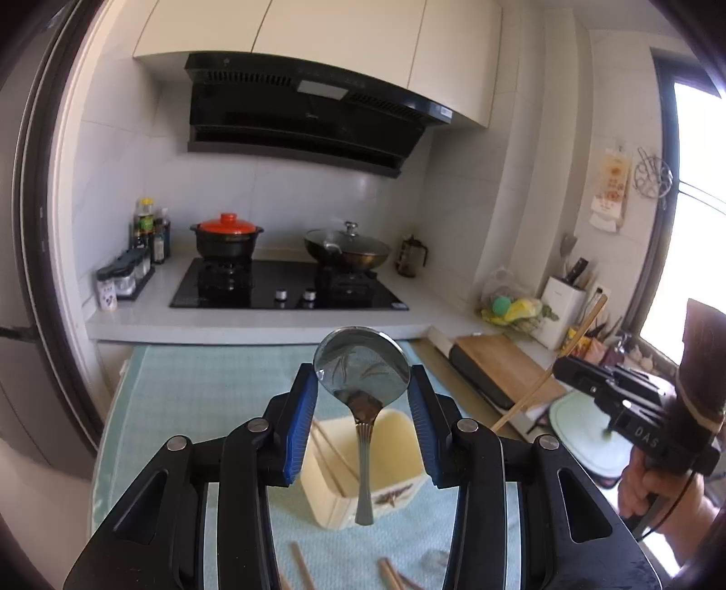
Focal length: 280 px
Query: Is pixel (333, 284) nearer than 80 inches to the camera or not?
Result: yes
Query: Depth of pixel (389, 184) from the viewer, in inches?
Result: Around 48.1 inches.
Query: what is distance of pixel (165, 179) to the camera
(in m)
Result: Pixel (165, 179) sits about 0.838 metres away.
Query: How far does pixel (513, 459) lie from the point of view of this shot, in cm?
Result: Somewhere near 6.4 centimetres.
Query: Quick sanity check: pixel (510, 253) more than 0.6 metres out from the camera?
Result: yes
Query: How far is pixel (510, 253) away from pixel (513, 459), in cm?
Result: Straight line: 112.6 centimetres.
